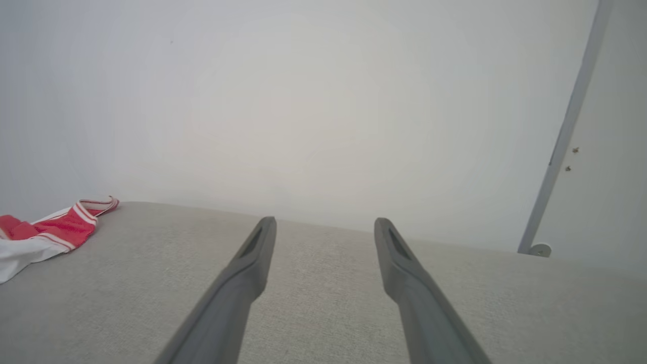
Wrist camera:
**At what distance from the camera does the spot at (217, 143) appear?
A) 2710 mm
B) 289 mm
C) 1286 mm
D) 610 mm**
D)

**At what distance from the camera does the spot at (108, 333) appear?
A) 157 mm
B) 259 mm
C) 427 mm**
B)

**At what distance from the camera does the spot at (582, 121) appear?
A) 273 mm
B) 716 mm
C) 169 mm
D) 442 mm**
D)

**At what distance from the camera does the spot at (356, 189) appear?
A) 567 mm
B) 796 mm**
A)

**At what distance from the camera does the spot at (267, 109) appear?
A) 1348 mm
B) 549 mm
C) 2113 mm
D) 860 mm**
B)

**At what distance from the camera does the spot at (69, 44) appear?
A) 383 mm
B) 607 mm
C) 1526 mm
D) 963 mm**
B)

